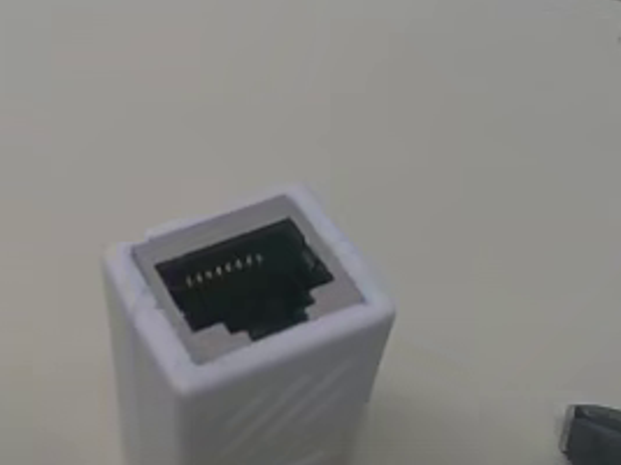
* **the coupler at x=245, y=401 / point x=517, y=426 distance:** 0.05 m
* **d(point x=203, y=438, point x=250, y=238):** 0.02 m
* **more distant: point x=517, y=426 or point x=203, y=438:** point x=517, y=426
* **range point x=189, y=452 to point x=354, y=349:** 0.02 m
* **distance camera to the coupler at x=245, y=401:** 0.08 m
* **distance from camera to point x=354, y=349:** 0.08 m
